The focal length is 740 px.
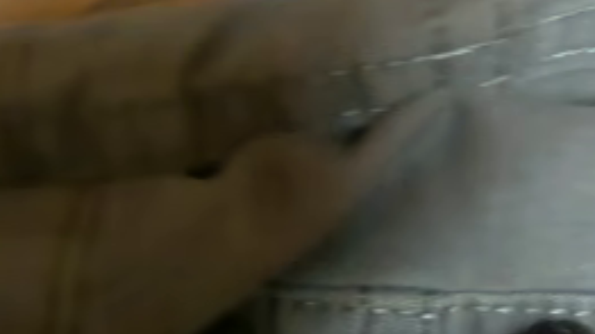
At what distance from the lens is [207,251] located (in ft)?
0.31

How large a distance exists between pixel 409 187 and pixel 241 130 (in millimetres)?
23

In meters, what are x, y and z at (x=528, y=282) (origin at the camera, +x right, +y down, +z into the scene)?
(0.029, 0.015, 0.091)

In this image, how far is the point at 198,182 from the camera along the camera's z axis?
9.8 centimetres

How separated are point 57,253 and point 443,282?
4.8 cm

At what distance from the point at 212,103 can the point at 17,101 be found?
25 millimetres

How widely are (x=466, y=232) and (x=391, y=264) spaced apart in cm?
1.0

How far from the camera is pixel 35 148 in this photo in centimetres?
10.1

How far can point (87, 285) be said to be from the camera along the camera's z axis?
0.10 metres

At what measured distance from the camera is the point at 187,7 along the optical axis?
0.338 feet

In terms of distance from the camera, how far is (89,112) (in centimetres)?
9.9

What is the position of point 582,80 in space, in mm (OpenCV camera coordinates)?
(38, -11, 94)

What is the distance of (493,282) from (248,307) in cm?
3.1

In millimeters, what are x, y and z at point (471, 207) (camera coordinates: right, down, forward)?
(22, 5, 92)

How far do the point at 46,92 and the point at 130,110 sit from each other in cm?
1.1

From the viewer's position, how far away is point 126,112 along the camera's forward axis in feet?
0.32

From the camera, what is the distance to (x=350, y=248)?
0.09m

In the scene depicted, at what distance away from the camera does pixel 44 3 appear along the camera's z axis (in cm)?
10.6
